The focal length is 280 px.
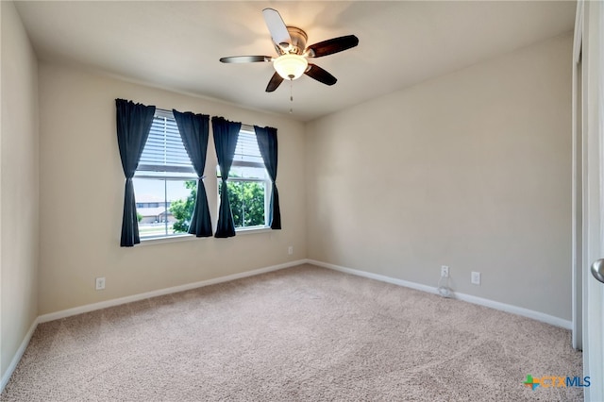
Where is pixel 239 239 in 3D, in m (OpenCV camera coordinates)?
(-0.91, 0.55, 4.08)

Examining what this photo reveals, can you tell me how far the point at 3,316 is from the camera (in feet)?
5.74

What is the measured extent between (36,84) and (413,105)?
389 cm

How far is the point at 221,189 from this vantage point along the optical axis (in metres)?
3.84

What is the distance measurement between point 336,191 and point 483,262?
2.16 m

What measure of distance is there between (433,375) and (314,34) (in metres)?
2.64

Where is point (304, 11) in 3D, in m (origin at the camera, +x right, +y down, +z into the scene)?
(0.02, -1.37, 2.05)

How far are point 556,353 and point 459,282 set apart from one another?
3.60ft

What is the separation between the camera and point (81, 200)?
2.87m

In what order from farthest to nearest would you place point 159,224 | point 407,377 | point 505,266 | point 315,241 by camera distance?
1. point 315,241
2. point 159,224
3. point 505,266
4. point 407,377

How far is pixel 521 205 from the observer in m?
2.64

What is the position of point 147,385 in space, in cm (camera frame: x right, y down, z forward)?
(-95, 114, 174)

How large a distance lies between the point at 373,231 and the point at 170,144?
113 inches

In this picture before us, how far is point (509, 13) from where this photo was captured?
212 cm

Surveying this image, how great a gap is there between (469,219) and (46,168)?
425 centimetres

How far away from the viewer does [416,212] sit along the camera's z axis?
3.44m

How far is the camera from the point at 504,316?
2.62 m

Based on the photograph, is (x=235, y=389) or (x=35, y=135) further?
(x=35, y=135)

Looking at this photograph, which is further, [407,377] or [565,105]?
[565,105]

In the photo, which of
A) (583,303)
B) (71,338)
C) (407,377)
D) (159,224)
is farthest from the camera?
(159,224)

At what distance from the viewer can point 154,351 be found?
2123 mm

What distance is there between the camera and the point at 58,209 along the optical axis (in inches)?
108

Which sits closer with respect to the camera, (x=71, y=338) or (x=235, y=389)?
(x=235, y=389)
